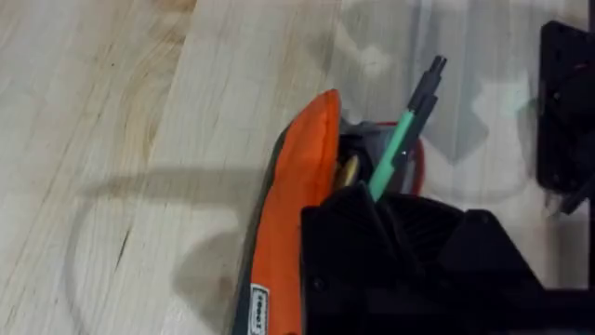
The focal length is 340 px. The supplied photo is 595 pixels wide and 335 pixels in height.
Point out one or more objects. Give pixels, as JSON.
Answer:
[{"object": "light green pen", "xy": [398, 140]}]

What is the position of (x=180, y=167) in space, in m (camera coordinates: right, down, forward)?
(-0.097, -0.003, 0.287)

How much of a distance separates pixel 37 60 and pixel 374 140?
286mm

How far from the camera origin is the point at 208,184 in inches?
11.39

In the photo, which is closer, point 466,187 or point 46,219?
point 46,219

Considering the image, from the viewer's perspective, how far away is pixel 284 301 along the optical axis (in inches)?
9.09

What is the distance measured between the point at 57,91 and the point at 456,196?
371 mm

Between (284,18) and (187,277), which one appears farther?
(284,18)

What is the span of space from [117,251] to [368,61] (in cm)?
28.7

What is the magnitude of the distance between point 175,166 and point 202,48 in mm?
111

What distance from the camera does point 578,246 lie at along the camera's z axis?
0.358 meters

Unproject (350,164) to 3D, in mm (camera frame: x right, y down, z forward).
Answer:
(46, -6, 279)

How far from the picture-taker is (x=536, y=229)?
351 millimetres

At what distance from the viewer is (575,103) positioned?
0.362 metres

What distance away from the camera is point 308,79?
12.86 inches

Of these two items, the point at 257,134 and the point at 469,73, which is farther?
the point at 469,73

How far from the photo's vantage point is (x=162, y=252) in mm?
273

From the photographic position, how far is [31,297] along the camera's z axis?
249 millimetres
